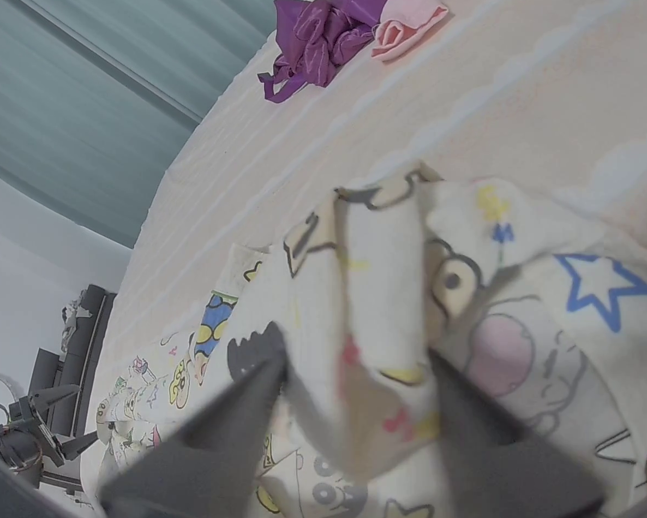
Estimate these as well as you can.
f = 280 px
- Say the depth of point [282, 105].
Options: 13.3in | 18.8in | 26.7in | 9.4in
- 13.3in
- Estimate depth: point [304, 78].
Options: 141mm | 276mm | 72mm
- 276mm
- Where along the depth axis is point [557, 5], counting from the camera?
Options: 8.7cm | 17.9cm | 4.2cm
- 8.7cm
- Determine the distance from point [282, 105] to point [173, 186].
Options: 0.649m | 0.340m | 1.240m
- 0.649m
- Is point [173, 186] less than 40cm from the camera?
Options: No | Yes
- No
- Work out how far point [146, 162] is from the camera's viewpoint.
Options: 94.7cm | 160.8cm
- 160.8cm
